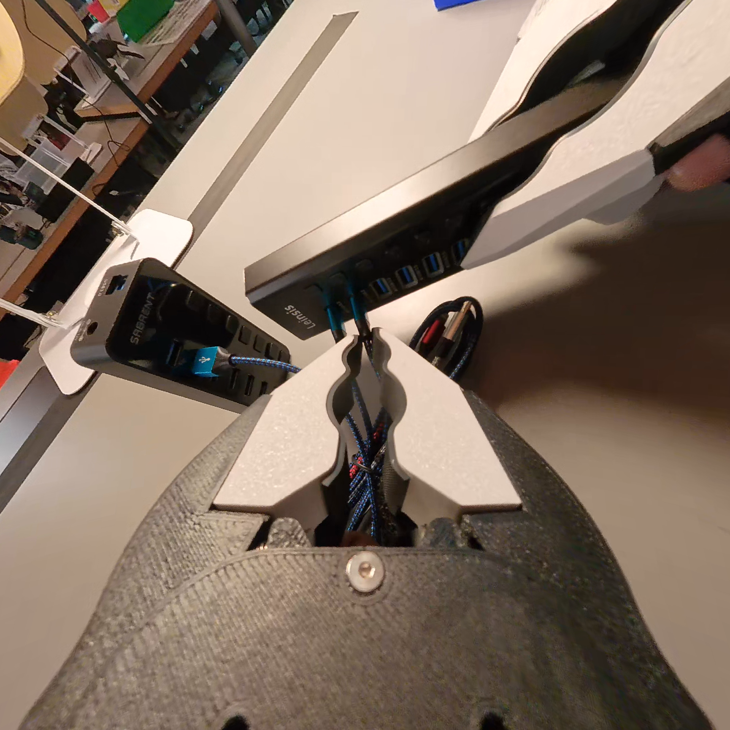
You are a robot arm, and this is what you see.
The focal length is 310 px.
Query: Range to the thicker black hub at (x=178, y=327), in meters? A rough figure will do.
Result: Roughly 0.14 meters.
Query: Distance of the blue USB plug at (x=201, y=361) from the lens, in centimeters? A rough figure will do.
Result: Roughly 15 centimeters.
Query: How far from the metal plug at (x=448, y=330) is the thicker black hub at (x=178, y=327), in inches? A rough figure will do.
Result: Roughly 5 inches.
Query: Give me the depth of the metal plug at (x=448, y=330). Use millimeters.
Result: Roughly 148 millimeters.
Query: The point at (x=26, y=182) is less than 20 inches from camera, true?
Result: No.
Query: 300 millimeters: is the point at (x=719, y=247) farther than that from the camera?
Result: No.
